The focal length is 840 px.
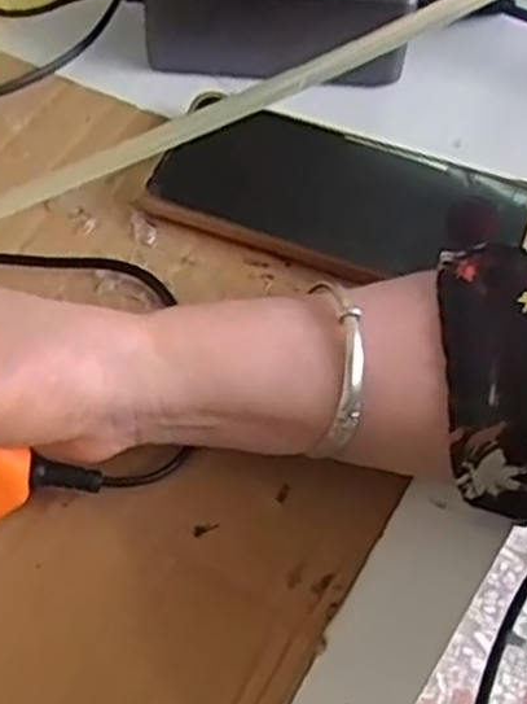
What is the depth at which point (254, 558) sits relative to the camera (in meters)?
0.30

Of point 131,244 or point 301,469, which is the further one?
point 131,244

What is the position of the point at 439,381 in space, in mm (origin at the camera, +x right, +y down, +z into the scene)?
(56, 11, 281)

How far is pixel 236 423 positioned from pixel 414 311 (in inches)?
2.75

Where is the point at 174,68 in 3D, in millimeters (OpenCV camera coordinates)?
(-49, -149, 462)

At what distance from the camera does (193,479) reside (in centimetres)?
31.1

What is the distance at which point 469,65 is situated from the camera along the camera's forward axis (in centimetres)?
46.1

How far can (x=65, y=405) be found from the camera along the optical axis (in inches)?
10.22

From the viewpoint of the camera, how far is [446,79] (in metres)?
0.46

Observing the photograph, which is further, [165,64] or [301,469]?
[165,64]

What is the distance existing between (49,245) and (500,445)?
215 mm

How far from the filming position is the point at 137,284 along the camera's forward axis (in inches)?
14.36

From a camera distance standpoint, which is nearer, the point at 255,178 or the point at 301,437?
the point at 301,437

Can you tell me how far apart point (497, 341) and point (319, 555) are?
3.74 inches

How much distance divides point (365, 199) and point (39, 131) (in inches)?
8.88

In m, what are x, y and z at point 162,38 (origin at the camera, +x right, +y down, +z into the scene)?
(-0.054, -0.159, 0.449)

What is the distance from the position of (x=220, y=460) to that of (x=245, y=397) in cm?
4.2

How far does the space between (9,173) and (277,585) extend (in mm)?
241

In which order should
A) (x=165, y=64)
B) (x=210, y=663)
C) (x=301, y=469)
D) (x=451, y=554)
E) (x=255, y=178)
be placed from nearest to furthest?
(x=210, y=663) < (x=301, y=469) < (x=451, y=554) < (x=165, y=64) < (x=255, y=178)

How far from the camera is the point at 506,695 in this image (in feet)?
3.40

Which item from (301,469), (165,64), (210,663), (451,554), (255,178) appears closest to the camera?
(210,663)

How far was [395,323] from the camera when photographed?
0.29 m

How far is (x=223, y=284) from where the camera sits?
0.37 metres
